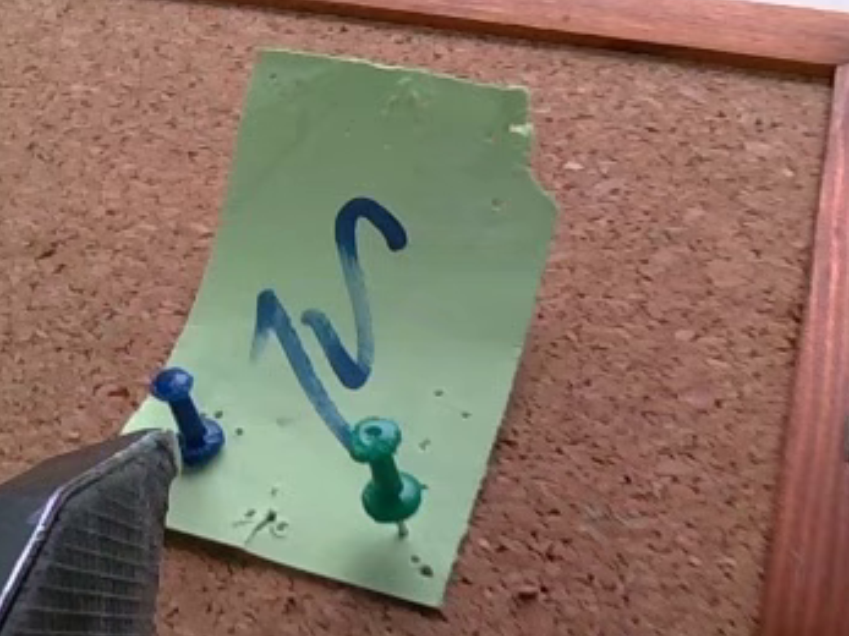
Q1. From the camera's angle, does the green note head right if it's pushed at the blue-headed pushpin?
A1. no

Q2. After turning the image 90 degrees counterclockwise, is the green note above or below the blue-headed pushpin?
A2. above

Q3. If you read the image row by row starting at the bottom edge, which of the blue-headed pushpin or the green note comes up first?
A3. the blue-headed pushpin

